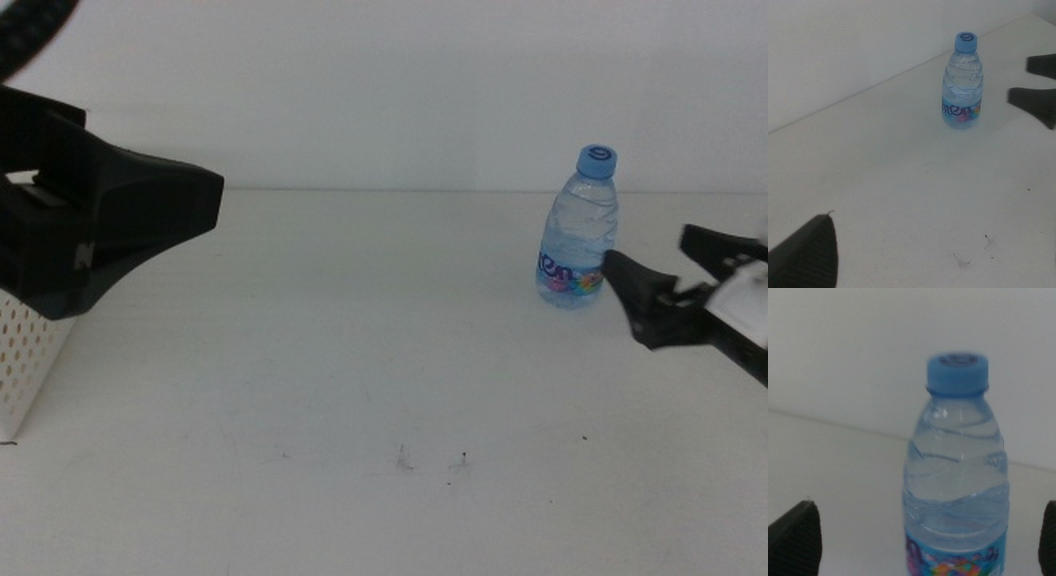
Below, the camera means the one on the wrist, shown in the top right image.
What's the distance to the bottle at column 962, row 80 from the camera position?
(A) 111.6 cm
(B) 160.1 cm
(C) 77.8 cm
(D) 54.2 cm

D

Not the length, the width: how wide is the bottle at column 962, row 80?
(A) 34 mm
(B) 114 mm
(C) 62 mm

C

